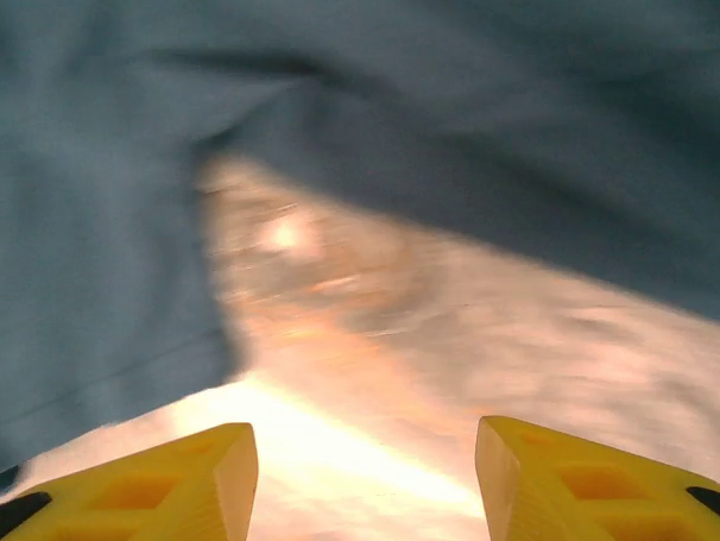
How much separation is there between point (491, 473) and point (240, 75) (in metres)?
0.16

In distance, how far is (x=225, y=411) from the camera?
19.3 centimetres

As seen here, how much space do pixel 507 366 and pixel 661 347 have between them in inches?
2.10

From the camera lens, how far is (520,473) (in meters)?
0.07

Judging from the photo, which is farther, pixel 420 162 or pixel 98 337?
pixel 98 337

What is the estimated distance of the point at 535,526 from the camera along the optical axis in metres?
0.07

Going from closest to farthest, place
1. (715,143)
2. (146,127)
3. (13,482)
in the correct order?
(715,143), (146,127), (13,482)

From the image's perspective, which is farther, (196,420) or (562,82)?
(196,420)

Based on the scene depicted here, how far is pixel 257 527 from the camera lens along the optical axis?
197mm

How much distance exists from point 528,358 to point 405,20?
0.429ft

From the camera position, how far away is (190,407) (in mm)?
195

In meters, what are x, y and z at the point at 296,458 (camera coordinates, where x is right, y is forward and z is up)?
(-0.026, 0.190, -0.077)

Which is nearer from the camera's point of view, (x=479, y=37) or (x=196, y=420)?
(x=479, y=37)

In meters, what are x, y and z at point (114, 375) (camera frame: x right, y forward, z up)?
(-0.106, 0.200, -0.045)

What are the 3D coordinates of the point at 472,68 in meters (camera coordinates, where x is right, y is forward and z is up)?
(0.040, 0.163, 0.072)

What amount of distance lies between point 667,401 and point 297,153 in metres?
0.16

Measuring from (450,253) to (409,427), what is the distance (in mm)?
69

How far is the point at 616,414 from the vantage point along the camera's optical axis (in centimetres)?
16.8

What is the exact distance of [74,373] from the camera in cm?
20.3

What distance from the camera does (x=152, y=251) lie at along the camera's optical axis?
0.19 metres

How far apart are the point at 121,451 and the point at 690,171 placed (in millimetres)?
250

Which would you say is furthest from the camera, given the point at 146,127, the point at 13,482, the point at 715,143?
the point at 13,482

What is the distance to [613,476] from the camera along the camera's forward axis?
7.0 centimetres
